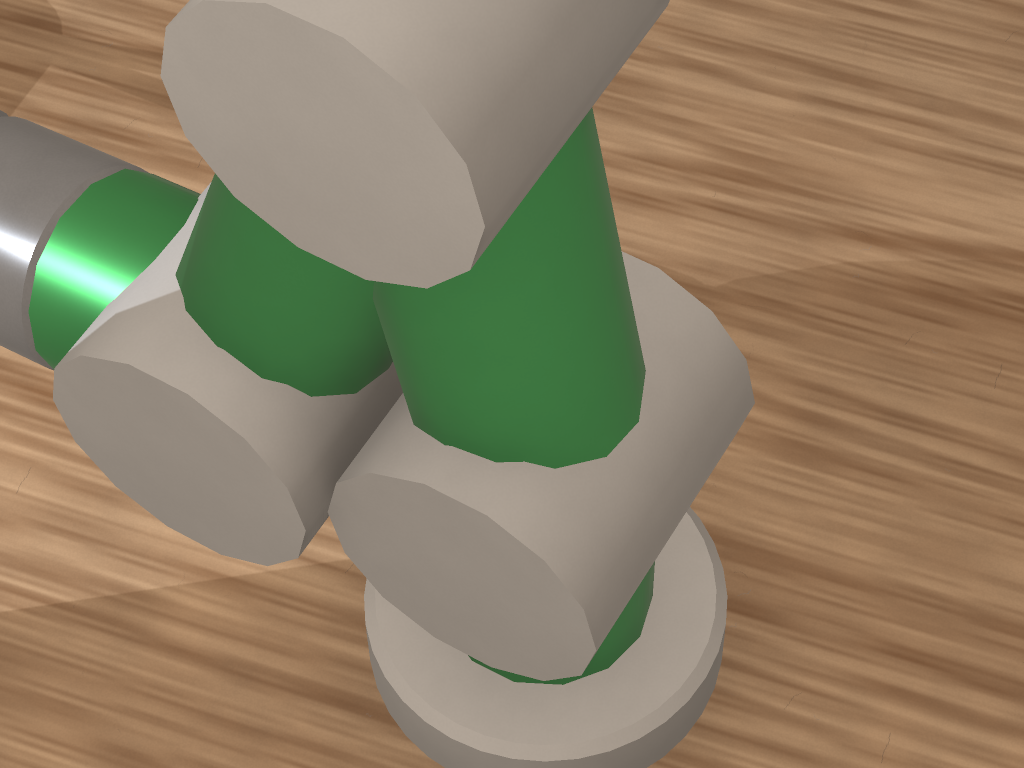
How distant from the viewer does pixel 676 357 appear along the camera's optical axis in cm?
75.5

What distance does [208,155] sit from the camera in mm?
644

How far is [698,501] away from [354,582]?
0.429 feet

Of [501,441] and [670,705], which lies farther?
[670,705]

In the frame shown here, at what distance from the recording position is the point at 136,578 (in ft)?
2.94

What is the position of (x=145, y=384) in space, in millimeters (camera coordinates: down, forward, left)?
(0, 739, 110)

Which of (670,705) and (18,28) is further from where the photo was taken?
(18,28)

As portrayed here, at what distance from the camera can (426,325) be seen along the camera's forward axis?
683mm

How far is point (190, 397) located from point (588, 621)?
0.14 m

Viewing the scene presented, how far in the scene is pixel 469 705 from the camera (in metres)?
0.82

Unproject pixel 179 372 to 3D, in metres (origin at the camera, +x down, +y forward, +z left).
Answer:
(-0.003, 0.733, 0.099)

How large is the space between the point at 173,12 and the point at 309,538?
0.36m

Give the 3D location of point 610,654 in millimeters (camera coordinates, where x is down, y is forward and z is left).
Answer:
(91, 826, -33)

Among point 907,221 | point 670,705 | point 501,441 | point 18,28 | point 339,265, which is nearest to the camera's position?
point 339,265

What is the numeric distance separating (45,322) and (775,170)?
336 mm

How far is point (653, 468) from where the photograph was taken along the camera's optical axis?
74.6cm

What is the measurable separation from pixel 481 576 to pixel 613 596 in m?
0.04

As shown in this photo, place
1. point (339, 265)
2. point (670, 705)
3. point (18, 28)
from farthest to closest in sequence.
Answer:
point (18, 28) > point (670, 705) > point (339, 265)

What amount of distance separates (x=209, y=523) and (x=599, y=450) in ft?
0.46

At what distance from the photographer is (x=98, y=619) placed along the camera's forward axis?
34.89 inches

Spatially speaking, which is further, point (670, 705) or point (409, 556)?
point (670, 705)

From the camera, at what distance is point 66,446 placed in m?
0.93

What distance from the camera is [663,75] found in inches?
40.55
